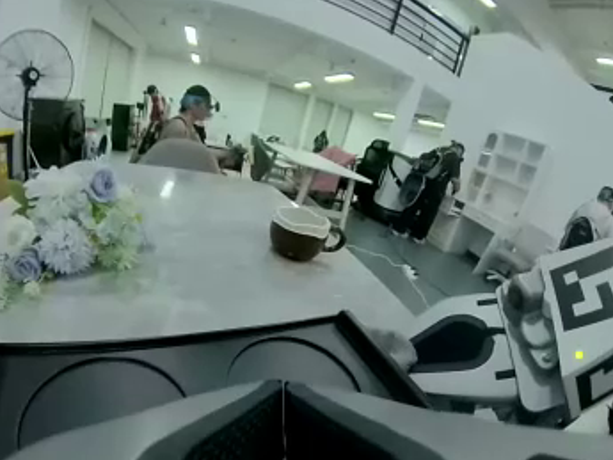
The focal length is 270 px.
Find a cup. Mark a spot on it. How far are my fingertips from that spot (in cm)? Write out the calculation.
Where the fingertips would meet: pixel (299, 376), depth ≈ 11.0 cm
Cup: pixel (297, 231), depth ≈ 41.5 cm
Ahead = object depth − fingertip depth = 41.5 − 11.0 = 30.5 cm
Right of the fingertips ≈ 1.8 cm
Down from the fingertips ≈ -8.6 cm
Total distance = √(ahead² + right² + down²) = √(30.5² + 1.8² + (-8.6)²) = 31.7 cm
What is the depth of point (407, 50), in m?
3.19
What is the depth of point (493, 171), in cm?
289.1
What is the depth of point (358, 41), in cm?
306.0
